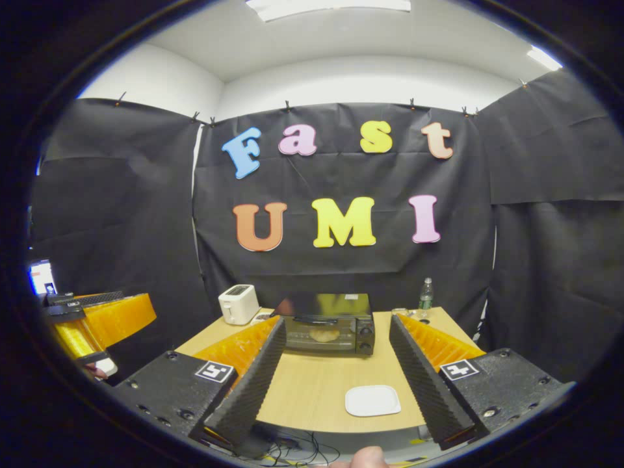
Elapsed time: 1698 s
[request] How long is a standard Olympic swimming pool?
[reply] 50 metres
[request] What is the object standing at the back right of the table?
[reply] A clear bottle
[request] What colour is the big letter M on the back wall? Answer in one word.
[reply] Yellow
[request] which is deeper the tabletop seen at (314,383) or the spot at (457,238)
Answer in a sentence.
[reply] The spot at (457,238), it's more distant.
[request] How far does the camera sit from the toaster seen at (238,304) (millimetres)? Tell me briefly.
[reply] Looks like 845mm.
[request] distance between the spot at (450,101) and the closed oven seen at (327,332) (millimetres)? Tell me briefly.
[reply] About 1883mm.
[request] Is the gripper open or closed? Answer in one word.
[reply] Open
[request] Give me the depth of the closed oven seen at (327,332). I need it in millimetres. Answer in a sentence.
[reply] It's 632mm away.
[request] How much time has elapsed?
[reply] The elapsed time is 1698 seconds.
